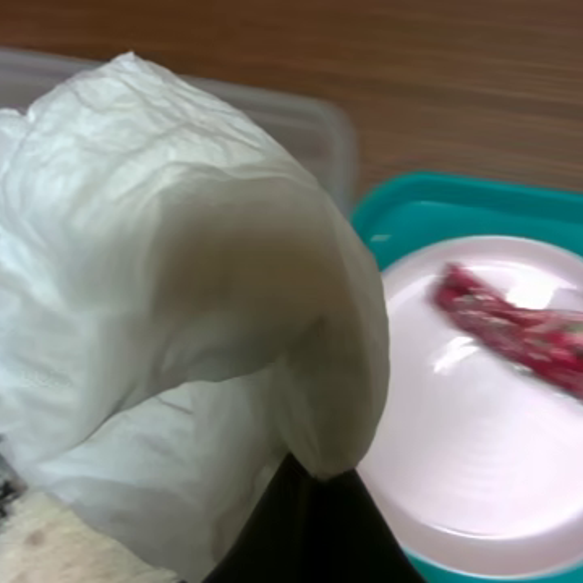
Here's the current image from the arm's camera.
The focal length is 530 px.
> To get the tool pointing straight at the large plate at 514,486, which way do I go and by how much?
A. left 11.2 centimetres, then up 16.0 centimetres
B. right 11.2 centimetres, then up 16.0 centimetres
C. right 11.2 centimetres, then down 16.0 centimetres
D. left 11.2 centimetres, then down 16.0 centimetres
C
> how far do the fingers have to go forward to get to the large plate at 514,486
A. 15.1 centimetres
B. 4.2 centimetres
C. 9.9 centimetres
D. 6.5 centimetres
A
